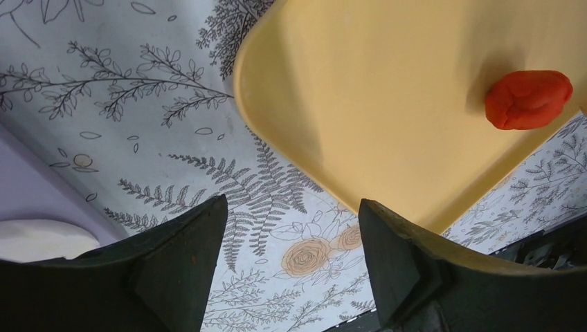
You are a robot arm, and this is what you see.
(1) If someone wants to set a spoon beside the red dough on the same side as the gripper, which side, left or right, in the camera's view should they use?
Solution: left
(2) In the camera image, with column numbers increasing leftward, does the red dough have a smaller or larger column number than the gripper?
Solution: smaller
